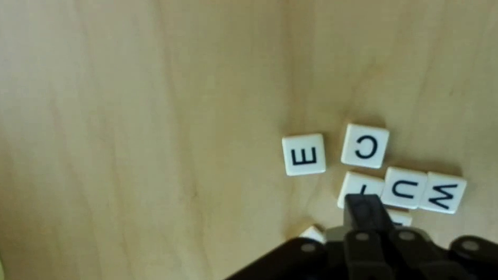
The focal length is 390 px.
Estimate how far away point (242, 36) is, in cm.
16.1
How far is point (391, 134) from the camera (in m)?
0.177
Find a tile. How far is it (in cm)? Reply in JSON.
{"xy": [366, 139], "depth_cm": 17.4}
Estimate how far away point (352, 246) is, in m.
0.122
